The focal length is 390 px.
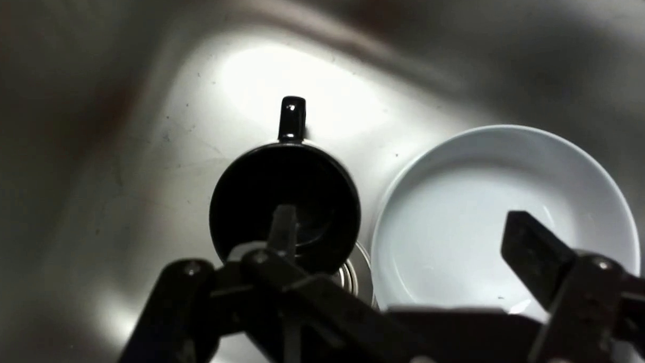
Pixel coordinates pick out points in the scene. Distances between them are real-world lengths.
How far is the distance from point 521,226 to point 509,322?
0.064m

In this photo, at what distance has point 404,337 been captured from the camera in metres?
0.075

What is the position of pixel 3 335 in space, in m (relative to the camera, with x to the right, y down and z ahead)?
(-0.216, 0.104, 0.260)

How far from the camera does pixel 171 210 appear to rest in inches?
12.47

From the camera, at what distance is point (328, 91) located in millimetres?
322

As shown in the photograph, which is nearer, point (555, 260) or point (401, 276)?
point (555, 260)

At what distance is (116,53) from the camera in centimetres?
28.6

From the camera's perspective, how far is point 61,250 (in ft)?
0.979

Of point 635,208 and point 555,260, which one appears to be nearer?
point 555,260

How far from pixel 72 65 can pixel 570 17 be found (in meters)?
0.339

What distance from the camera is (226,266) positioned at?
0.119m

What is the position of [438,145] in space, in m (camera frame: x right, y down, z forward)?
(0.083, -0.026, 0.281)

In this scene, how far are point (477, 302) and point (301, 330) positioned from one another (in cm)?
27.7

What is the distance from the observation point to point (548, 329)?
0.079 metres

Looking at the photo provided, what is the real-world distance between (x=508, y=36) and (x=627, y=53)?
77mm

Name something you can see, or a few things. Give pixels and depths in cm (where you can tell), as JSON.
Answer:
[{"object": "white bowl", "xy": [443, 205], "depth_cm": 32.6}, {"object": "drain", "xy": [351, 280]}, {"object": "black-looking mug", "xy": [321, 174], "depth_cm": 23.7}]

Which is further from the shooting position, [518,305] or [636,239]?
[518,305]

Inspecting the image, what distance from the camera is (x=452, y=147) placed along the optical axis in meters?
0.298
